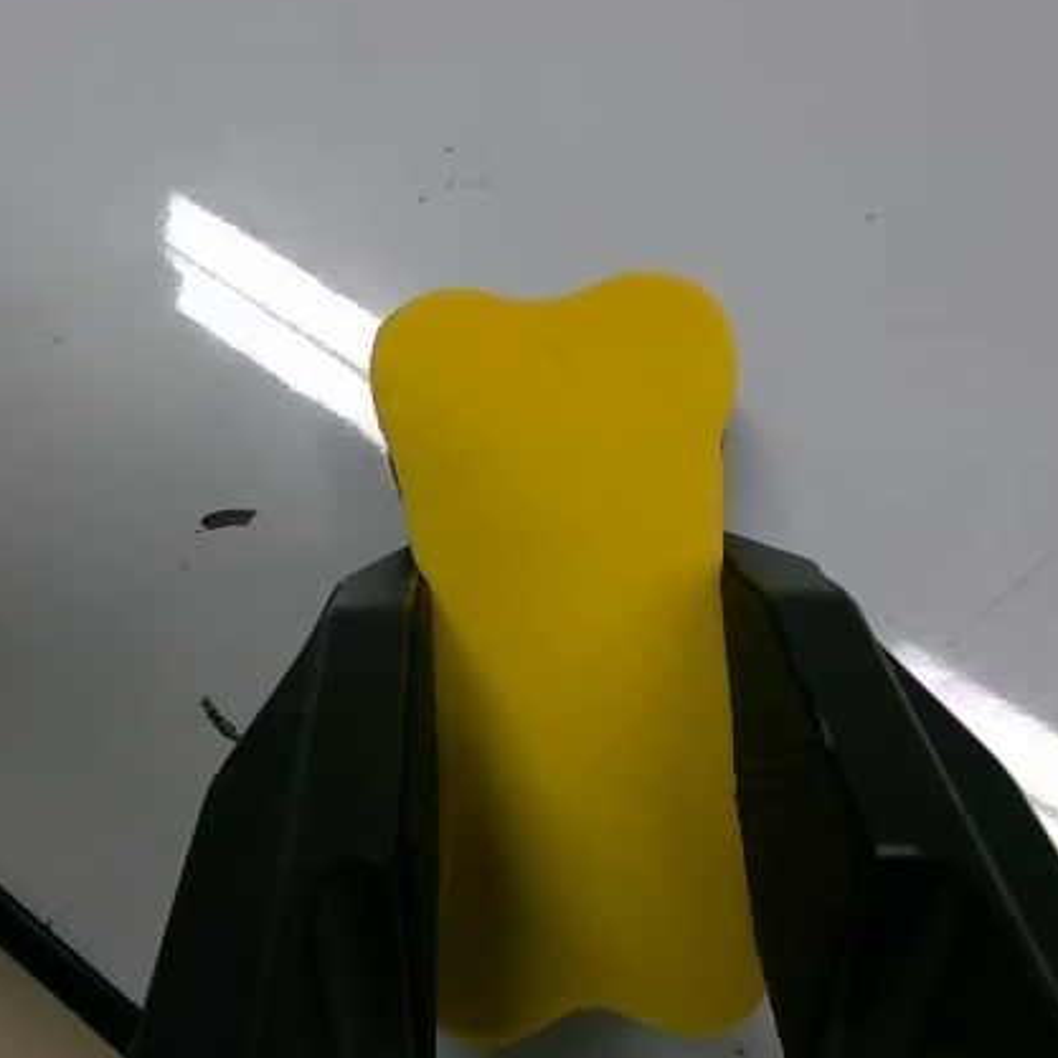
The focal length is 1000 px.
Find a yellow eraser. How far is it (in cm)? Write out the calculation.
Location: (569, 645)
Endpoints: (549, 299), (584, 1009)
Size in the image = √((584 − 549)² + (1009 − 299)²) = 711 px
Physical size ≈ 6.4 cm
Distance = focal length × physical size ÷ size in the image = 1000 × 6.4 ÷ 711 = 9.0 cm
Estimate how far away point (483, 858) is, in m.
0.087
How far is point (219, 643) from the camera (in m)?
0.111
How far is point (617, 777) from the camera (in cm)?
8.5
